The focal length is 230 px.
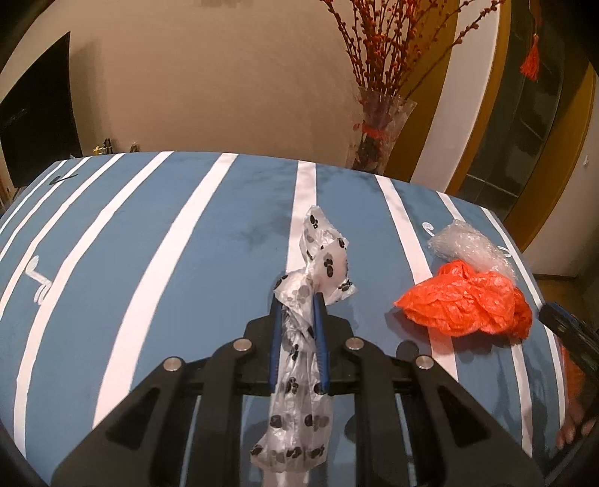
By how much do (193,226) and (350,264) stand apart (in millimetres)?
170

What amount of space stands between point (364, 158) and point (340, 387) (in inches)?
18.42

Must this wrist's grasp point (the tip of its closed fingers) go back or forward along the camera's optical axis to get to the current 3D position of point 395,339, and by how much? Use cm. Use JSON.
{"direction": "forward", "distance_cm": 3.9}

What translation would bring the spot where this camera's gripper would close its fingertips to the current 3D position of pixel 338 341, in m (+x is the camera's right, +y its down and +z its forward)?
(0.016, 0.001, -0.051)

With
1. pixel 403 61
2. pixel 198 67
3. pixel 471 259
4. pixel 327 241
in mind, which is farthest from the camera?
pixel 198 67

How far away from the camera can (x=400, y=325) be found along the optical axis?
18.0cm

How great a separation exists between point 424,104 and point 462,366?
793 mm

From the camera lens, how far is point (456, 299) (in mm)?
154

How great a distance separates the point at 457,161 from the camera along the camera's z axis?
741 mm

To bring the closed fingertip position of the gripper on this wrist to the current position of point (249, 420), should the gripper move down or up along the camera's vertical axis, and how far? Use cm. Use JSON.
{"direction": "down", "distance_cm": 8.0}

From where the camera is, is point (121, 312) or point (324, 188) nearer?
point (121, 312)

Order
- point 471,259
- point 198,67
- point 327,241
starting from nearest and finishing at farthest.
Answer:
point 327,241 → point 471,259 → point 198,67

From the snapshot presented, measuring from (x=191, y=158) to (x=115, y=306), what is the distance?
0.928ft

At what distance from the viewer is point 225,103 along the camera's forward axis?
2.157ft

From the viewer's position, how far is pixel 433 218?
30.6cm

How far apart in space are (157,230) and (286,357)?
205 mm

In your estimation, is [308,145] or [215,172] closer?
[215,172]

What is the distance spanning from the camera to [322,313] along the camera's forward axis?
96mm

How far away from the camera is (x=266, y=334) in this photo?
0.271 feet

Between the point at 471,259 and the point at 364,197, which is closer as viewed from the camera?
the point at 471,259

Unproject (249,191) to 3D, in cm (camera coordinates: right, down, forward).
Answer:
(-6.3, -7.0, 29.0)

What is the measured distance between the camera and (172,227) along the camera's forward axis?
22.9 cm

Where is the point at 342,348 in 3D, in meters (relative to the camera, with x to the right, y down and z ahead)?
(0.016, 0.036, 0.074)

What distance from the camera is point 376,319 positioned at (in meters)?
0.183

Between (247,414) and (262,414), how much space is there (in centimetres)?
1.0

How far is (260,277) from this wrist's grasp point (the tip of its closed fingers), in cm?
7.7

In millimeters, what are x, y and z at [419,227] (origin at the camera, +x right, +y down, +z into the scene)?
(167, -24, 285)
